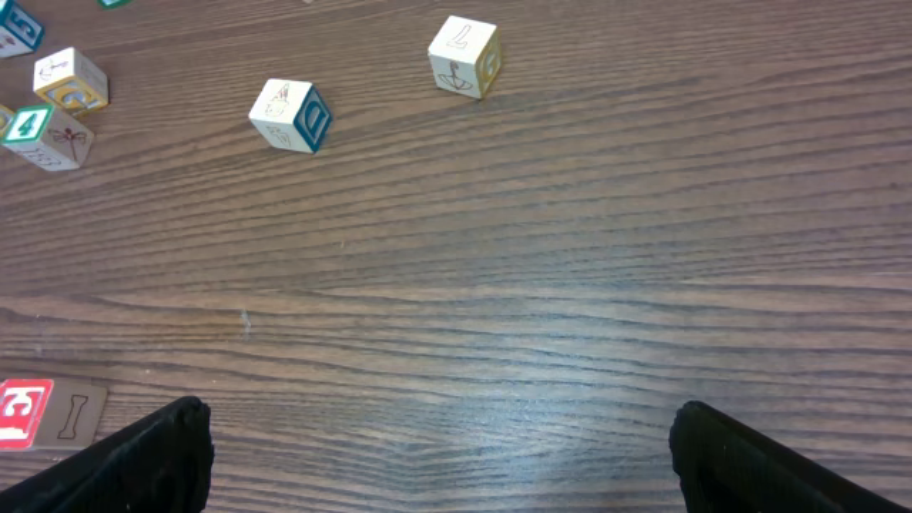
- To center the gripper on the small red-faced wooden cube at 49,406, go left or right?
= left
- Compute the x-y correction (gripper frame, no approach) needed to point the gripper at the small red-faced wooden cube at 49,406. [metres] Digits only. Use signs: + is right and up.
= -0.187, -0.081
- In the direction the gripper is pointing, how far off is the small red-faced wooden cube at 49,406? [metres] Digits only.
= 0.091
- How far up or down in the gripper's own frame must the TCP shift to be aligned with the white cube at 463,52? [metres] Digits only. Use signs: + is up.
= 0.067
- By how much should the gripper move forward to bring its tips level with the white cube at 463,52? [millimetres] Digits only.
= 205
